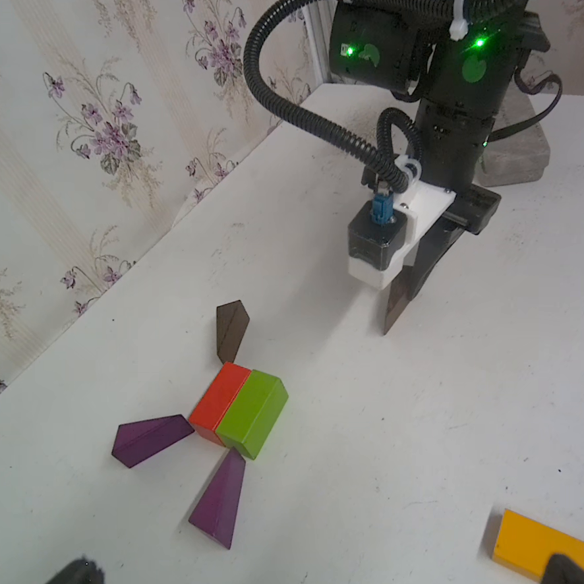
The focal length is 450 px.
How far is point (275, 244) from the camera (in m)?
0.534
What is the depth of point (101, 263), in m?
0.580
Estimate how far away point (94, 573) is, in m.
0.097
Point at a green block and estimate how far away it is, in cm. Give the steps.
Pixel: (250, 417)
Endpoints: (234, 447), (274, 376)
Apparent size = sqrt((274 - 234)^2 + (447 - 376)^2) = 81 px
Physical size ≈ 6.2 cm
Distance from the camera = focal length * physical size / apparent size = 450 * 6.2 / 81 = 34.4 cm
